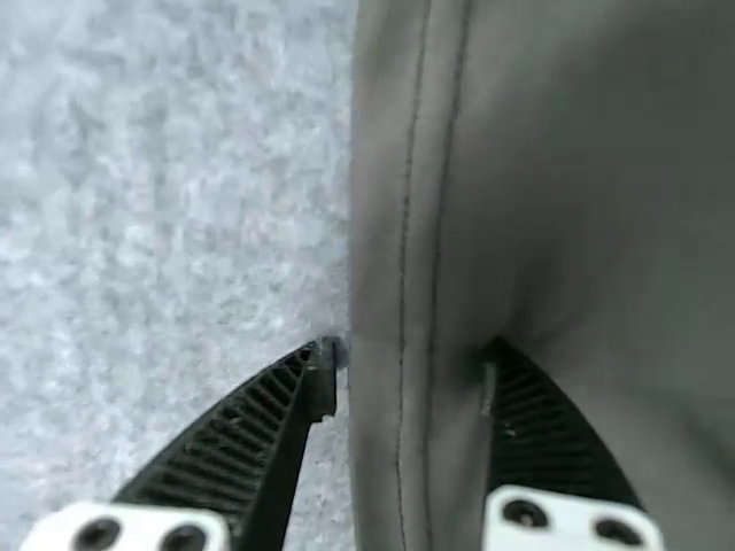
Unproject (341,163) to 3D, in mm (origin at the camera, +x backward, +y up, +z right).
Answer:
(-102, 21, -2)

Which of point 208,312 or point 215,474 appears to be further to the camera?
point 208,312

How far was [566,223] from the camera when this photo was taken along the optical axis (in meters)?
0.11

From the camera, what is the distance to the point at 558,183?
0.341ft

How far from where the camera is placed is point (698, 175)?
0.10m

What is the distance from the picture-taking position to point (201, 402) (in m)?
0.13

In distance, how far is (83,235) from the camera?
0.357 ft

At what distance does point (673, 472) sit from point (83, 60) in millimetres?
162

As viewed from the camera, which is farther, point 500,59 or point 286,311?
point 286,311

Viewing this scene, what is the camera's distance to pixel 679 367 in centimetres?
12.2

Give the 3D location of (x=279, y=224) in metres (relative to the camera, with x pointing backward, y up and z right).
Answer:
(-0.108, 0.009, -0.015)

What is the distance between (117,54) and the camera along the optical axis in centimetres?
9.3

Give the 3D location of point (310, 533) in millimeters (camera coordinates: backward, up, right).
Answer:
(-153, -77, -13)

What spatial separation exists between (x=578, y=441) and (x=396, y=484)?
0.06 metres

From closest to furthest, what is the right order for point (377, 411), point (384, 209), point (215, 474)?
point (215, 474) < point (384, 209) < point (377, 411)

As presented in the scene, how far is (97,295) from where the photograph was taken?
116mm

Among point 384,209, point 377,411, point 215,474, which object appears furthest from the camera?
point 377,411

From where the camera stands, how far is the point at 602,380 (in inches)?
4.91

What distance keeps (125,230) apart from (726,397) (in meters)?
0.14

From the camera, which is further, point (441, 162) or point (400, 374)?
point (400, 374)

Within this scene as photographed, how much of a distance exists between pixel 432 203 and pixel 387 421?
0.182ft

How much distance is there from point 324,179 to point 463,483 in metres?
0.09

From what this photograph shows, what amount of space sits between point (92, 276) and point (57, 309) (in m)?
0.01
